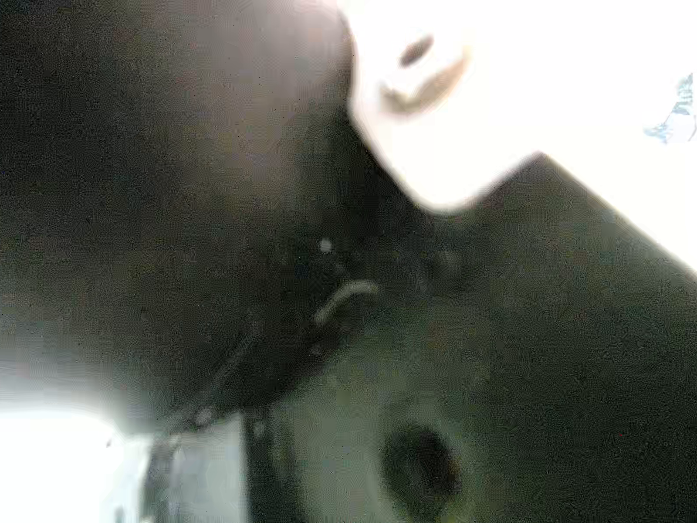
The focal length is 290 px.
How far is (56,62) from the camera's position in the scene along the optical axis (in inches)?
0.98

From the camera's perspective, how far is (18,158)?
2.6 centimetres

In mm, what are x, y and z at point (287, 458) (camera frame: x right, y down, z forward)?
(-10, 30, 48)

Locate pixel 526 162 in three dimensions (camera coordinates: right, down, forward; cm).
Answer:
(1.7, -0.9, 2.9)

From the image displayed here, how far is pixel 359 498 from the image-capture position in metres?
0.040

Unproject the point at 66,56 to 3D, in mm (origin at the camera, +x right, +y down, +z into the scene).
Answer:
(-26, -18, 25)

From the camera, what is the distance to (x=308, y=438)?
48 millimetres

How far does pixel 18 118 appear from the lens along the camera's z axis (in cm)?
2.5

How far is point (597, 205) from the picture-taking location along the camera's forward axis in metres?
0.027

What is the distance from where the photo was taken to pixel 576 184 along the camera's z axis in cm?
2.7

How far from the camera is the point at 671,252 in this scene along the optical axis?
3.0 cm

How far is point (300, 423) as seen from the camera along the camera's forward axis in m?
0.050
